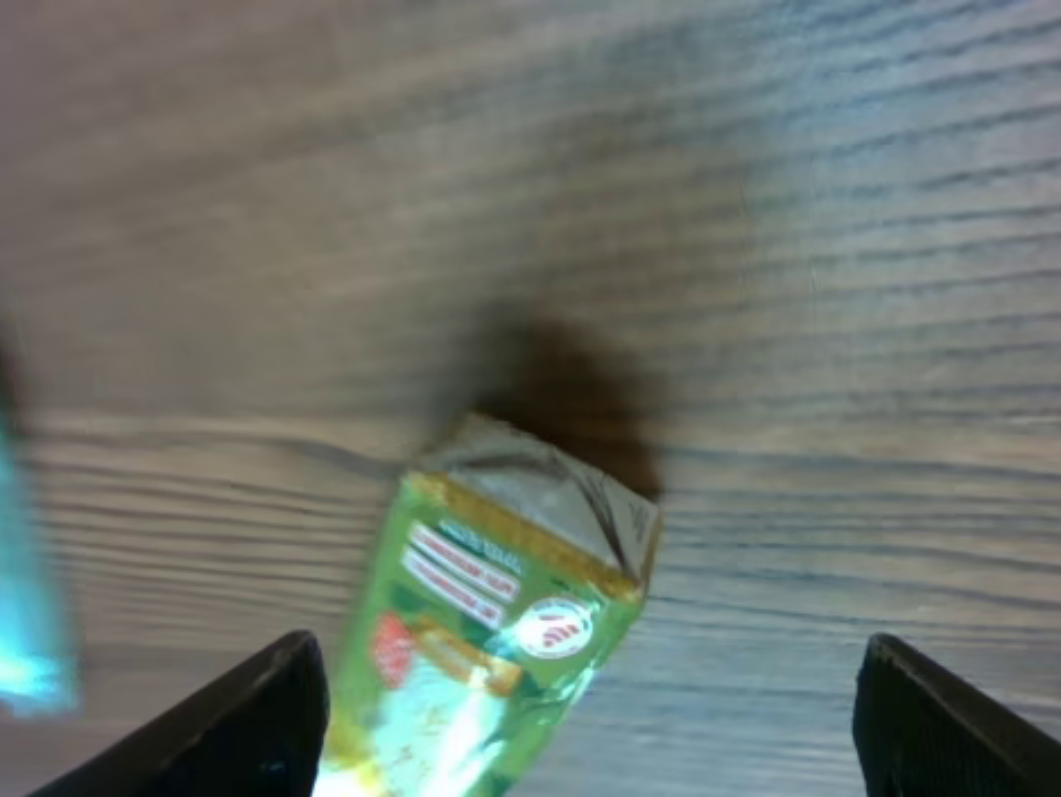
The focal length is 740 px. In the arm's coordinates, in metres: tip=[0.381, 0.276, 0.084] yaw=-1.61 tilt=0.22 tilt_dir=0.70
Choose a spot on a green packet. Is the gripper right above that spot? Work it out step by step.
Green packet: pixel (494, 619)
Where the gripper would land: (635, 478)
Gap right in the picture ≈ -0.024 m
Gap up in the picture ≈ -0.020 m
Picture right, in the arm's axes = (cos(yaw), sin(yaw)) = (cos(-1.61), sin(-1.61)) = (-0.039, -0.999)
Picture up, in the arm's axes = (-sin(yaw), cos(yaw)) = (0.999, -0.039)
Move = gap right × picture right + gap up × picture up = -0.024 × (-0.039, -0.999) + (-0.020) × (0.999, -0.039) = (-0.019, 0.025) m
Goal = tip + move = (0.381, 0.276) + (-0.019, 0.025) = (0.362, 0.301) m
Length of the move = √((-0.019)² + 0.025²) = 0.031 m
Lined up (within 0.02 m)? 0.031 ≥ 0.02, so no
